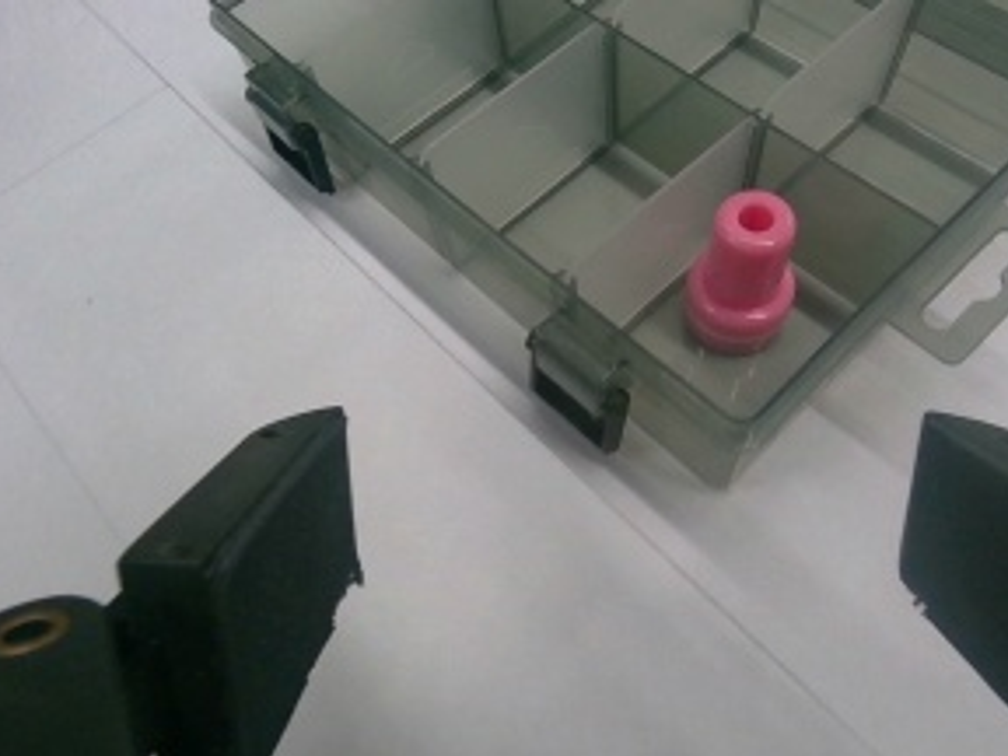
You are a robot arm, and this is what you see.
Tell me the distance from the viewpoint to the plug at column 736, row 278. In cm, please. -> 17.1 cm
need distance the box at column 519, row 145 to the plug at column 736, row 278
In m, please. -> 0.069 m
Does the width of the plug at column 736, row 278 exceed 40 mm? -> no
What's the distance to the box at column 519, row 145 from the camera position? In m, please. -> 0.198 m
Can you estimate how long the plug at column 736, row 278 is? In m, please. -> 0.039 m
